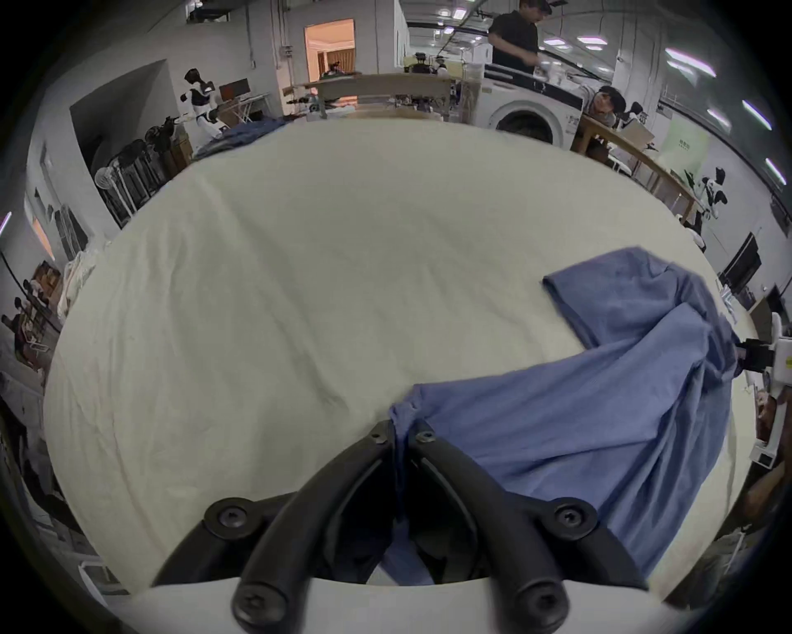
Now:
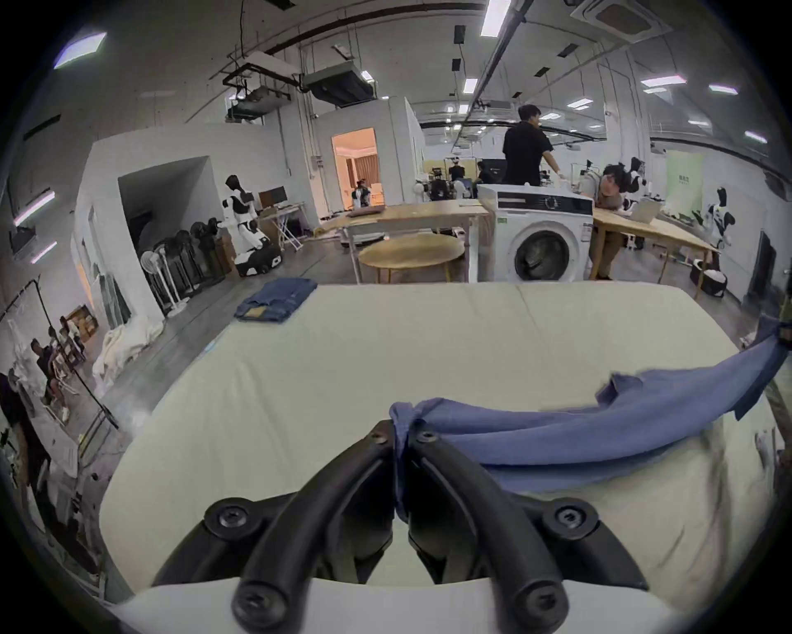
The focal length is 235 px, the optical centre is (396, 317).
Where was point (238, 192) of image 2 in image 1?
[197, 84]
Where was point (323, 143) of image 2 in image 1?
[295, 34]
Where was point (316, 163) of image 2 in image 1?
[285, 53]
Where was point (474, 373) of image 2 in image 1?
[458, 154]
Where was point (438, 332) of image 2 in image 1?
[417, 135]
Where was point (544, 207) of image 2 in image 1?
[531, 89]
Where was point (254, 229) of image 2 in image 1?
[213, 120]
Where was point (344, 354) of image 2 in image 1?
[314, 145]
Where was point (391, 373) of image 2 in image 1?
[366, 148]
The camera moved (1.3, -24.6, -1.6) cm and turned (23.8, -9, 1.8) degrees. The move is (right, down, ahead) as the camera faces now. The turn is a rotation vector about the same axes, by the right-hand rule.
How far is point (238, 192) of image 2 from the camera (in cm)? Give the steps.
Match in image 1: (197, 84)
Lens distortion: too large to triangulate
Depth ~ 248.6 cm
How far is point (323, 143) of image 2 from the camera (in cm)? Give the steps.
Match in image 1: (295, 34)
Lens distortion: too large to triangulate
Depth ~ 468.9 cm
